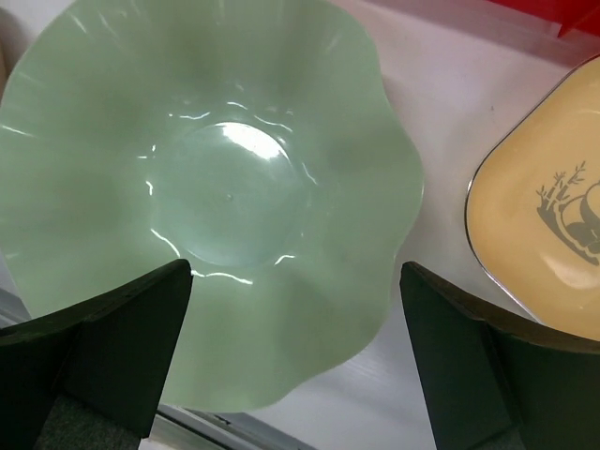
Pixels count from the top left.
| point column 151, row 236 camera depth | 25.0 cm |
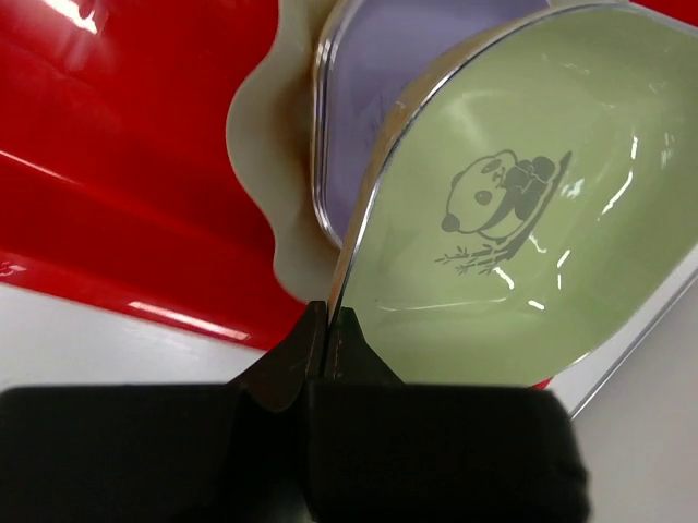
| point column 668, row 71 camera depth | 14.3 cm |
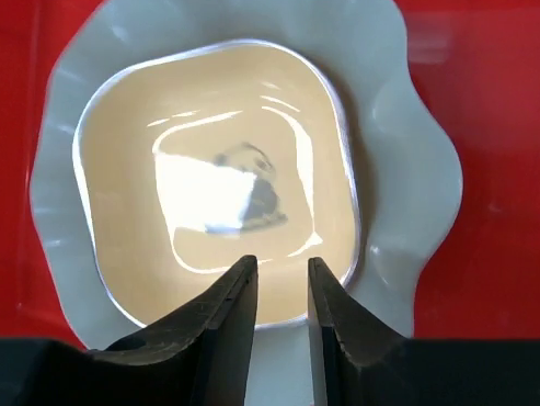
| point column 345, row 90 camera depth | 18.3 cm |
